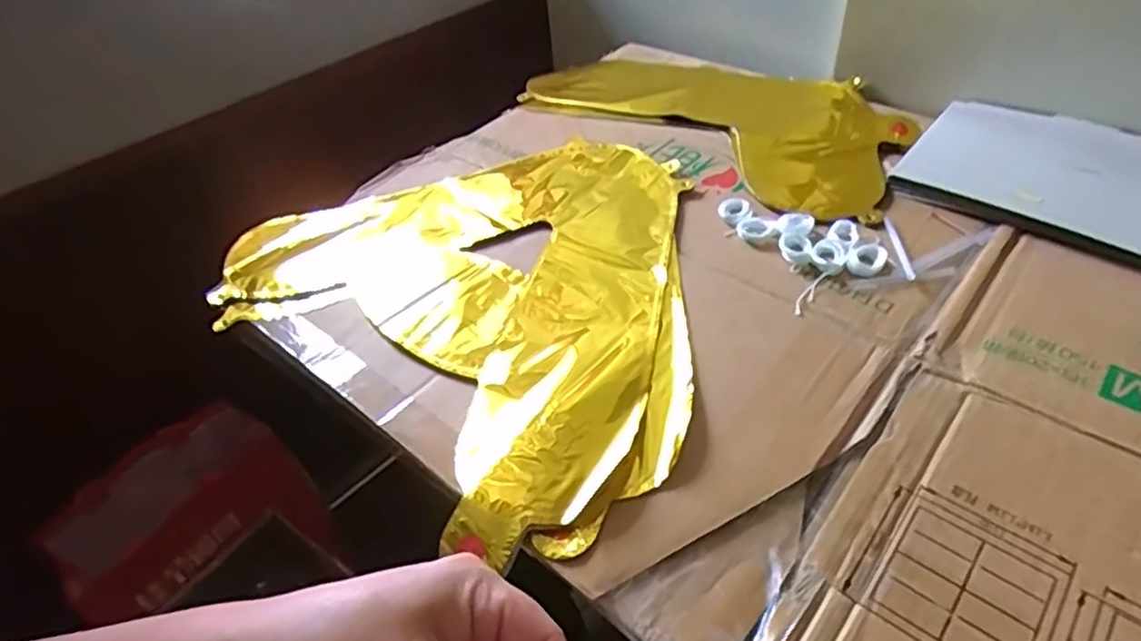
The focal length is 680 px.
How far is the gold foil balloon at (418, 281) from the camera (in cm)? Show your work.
Edge pixels: (212, 329), (689, 329)
Real size ≈ 36.7 cm
Size in pixels = 689 - 212 = 477 px
Distance from the camera = focal length × real size / size in pixels = 680 × 36.7 / 477 = 52.3 cm
